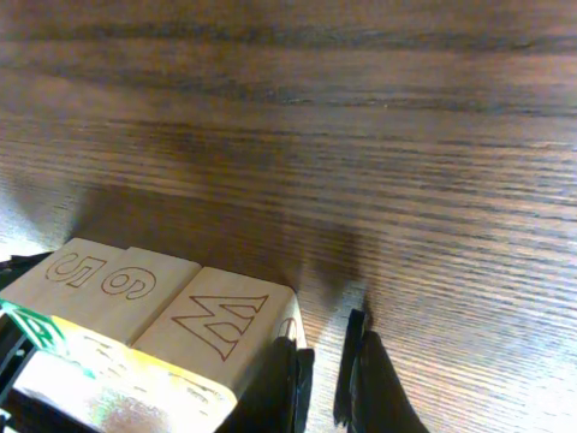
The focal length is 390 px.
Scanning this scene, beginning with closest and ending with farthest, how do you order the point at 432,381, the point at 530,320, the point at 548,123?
1. the point at 548,123
2. the point at 530,320
3. the point at 432,381

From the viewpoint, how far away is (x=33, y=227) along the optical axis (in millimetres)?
159

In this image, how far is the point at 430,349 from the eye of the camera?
0.304 ft

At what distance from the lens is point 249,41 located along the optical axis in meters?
0.069

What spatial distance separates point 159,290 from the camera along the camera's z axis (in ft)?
0.355

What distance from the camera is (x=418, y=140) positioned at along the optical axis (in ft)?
0.213

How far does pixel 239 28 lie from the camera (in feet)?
0.224

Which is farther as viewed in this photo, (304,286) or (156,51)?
(304,286)

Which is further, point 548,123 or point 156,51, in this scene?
point 156,51

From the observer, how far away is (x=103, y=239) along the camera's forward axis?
0.136m

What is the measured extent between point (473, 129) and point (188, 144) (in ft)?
0.198

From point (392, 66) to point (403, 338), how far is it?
0.213ft

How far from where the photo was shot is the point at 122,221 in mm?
124

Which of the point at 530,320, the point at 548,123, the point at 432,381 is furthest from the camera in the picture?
the point at 432,381

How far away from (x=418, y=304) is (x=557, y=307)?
1.04 inches

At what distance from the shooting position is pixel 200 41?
0.241 ft

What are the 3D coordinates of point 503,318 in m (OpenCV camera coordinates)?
(0.044, 0.021, 0.078)

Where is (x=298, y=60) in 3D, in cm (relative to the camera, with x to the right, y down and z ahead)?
(0.2, -2.7, 6.7)

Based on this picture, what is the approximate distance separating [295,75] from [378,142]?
1.9cm

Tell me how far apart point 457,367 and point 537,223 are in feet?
0.149

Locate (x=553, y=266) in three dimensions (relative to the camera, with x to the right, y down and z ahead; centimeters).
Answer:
(4.6, 0.9, 6.6)

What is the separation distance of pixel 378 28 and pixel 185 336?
7.7 centimetres

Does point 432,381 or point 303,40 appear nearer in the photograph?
point 303,40
